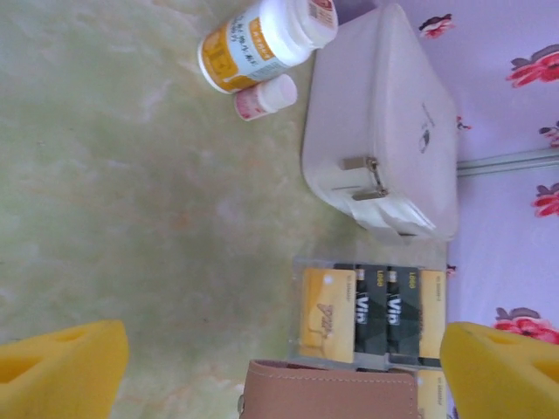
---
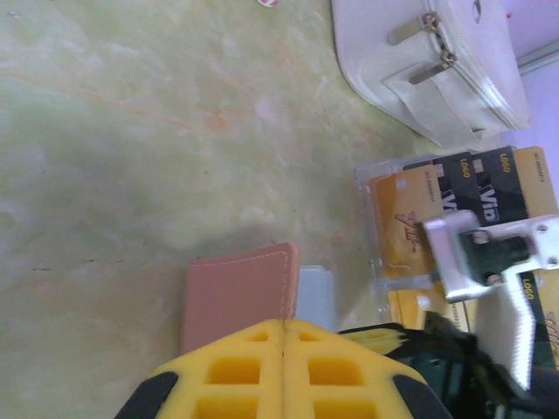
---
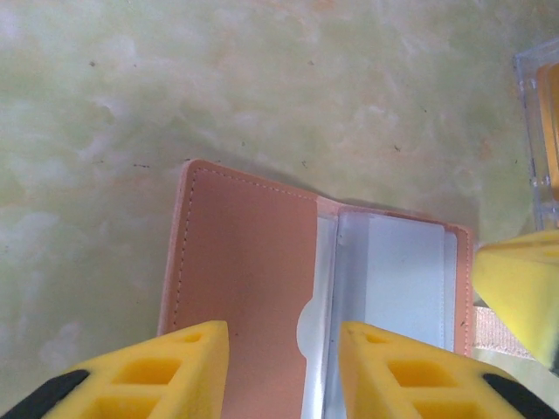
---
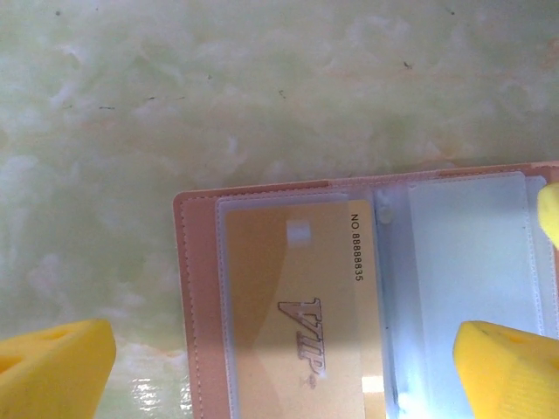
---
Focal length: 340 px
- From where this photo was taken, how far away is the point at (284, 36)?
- 5.4 inches
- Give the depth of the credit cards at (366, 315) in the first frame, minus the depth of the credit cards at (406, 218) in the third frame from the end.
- 2.2 inches
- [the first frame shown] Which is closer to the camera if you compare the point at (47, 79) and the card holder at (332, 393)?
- The card holder at (332, 393)
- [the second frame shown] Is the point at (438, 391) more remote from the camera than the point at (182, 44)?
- No
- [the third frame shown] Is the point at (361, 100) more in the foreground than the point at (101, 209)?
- No
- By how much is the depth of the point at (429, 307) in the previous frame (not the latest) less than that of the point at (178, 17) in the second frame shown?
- 1.4 inches
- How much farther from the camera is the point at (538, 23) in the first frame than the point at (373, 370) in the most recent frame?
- 12.6 inches
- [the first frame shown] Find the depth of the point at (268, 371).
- 5.3 inches
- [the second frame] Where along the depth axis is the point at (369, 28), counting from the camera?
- 11.1 inches
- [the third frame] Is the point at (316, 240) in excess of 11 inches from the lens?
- No
